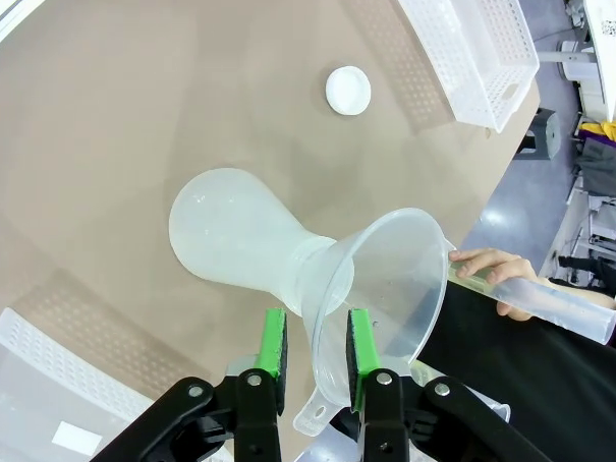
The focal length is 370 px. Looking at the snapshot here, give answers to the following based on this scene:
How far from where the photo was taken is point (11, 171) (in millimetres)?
226

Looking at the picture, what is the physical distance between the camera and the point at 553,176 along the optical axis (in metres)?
2.656

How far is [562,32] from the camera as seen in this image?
2358 mm

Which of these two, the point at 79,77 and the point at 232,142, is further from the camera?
the point at 232,142

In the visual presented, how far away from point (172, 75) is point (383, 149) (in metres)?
0.258

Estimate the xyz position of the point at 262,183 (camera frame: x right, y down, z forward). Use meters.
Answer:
(-0.044, -0.046, 0.351)

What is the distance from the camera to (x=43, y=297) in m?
0.259

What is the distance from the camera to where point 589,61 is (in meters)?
1.040

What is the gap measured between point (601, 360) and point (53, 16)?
72.1 cm

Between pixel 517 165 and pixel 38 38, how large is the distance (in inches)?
102.89

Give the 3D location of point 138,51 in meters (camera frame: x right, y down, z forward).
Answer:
(-0.142, -0.153, 0.265)

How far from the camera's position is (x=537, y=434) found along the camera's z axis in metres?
0.348

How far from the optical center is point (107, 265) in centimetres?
29.0

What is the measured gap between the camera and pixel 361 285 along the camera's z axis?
0.201 metres

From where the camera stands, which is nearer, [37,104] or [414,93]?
[37,104]

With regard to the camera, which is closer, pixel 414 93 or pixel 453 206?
pixel 414 93

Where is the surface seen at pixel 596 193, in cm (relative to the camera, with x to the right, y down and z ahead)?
(276.5, -37.9, 276.6)

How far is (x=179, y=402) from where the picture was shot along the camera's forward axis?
0.291ft

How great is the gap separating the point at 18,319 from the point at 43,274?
1.87 inches

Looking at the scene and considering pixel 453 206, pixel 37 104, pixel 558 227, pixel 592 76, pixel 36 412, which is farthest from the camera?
pixel 558 227

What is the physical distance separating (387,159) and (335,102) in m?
0.106

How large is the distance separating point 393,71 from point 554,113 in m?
1.865

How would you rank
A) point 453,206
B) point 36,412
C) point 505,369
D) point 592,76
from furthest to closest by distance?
point 592,76, point 453,206, point 505,369, point 36,412
